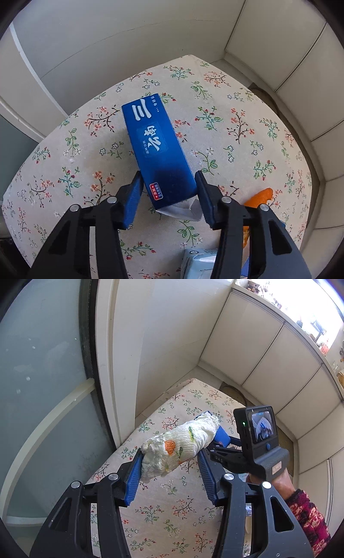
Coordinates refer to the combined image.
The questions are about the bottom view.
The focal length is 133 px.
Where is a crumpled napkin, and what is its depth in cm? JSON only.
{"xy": [180, 446], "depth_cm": 10.3}
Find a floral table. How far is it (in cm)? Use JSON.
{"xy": [172, 519], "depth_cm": 22.3}
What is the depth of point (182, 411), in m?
0.387
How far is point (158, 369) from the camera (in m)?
0.522
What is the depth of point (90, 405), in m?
0.167
